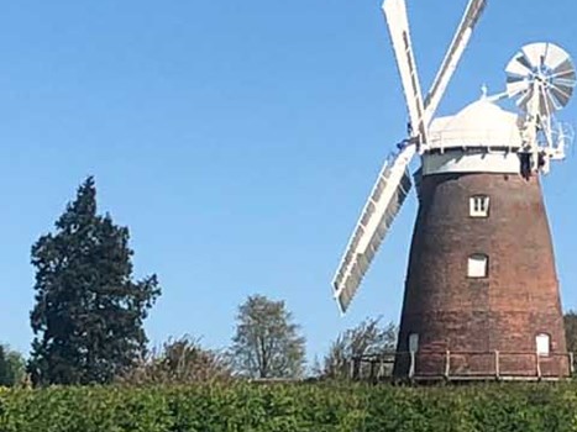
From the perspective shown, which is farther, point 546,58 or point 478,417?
point 546,58

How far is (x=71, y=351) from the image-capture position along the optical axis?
232ft

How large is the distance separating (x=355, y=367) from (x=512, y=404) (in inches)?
717

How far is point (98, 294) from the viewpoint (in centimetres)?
7076

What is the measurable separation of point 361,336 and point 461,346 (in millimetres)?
23992

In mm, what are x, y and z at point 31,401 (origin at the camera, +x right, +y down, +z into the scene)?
(-2181, 1595, 18889)

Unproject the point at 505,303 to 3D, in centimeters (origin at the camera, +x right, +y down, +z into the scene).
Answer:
(392, 158, 3877)

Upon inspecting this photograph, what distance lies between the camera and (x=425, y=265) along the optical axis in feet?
129

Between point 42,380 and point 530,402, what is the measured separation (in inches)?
1864

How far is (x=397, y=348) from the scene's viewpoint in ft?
134

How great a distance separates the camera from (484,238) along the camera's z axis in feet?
128

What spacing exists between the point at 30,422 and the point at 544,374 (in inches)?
848

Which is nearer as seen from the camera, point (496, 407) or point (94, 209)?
point (496, 407)

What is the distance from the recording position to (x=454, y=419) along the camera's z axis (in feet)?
72.2

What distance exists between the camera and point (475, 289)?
38.8 metres

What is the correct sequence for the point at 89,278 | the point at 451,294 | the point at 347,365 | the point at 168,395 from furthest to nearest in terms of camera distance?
the point at 89,278 → the point at 347,365 → the point at 451,294 → the point at 168,395

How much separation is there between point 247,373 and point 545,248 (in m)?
37.6

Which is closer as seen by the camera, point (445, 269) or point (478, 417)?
point (478, 417)

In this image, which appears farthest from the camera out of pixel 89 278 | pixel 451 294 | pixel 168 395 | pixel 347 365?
pixel 89 278

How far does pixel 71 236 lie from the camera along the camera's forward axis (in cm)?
7183

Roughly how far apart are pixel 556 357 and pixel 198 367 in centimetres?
1394

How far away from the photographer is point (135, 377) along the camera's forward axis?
5005 cm

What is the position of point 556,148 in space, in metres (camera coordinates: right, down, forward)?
(5.05, -1.28, 40.43)
